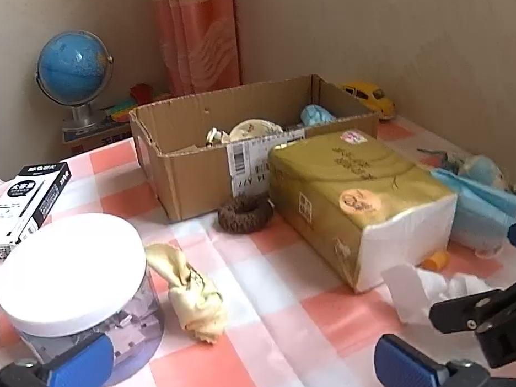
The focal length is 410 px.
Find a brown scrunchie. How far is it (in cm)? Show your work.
Location: (246, 215)
Endpoints: (217, 222), (272, 206)
Size in pixels = √((272 - 217)² + (222 - 206)²) = 57 px
Actual size ≈ 5.1 cm
Distance = focal length × actual size / size in pixels = 410 × 5.1 / 57 = 36.7 cm
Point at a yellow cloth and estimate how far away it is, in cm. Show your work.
Location: (194, 295)
Endpoints: (165, 243), (217, 341)
Size in pixels = √((217 - 165)² + (341 - 243)²) = 111 px
Actual size ≈ 7.5 cm
Distance = focal length × actual size / size in pixels = 410 × 7.5 / 111 = 27.7 cm
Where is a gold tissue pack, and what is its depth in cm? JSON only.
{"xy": [359, 207], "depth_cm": 26.8}
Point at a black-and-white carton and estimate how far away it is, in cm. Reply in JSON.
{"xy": [23, 207], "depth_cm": 39.0}
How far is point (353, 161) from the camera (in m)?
0.31
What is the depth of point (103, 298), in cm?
21.4
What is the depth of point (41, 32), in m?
1.02
